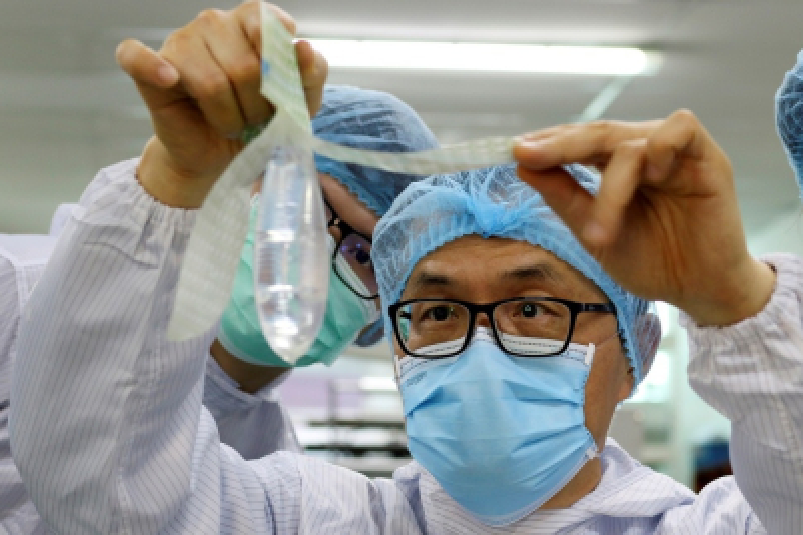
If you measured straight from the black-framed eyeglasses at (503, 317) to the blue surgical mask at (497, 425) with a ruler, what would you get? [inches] 3.0in
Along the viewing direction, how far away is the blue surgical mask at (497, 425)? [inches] 36.0in
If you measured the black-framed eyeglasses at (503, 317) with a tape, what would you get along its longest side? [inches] 5.6in
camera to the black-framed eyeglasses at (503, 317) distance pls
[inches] 37.6in
